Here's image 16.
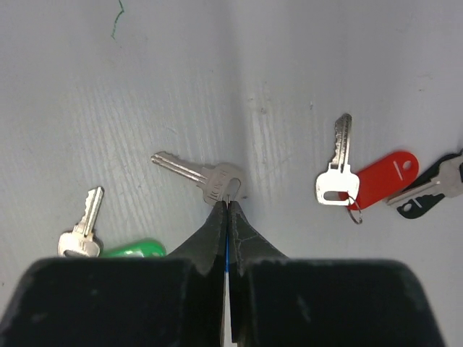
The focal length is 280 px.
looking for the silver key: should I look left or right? right
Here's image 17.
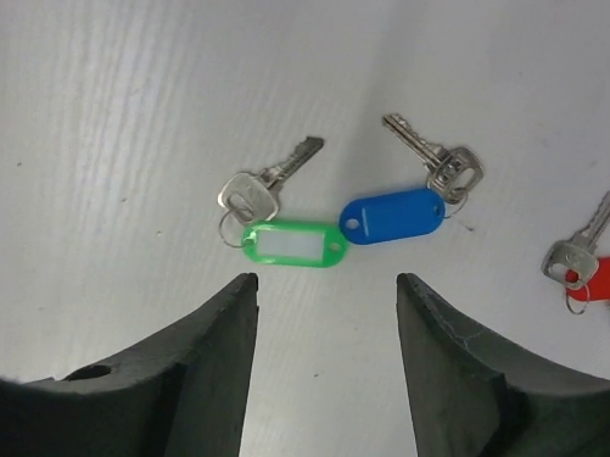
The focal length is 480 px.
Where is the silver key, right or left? right
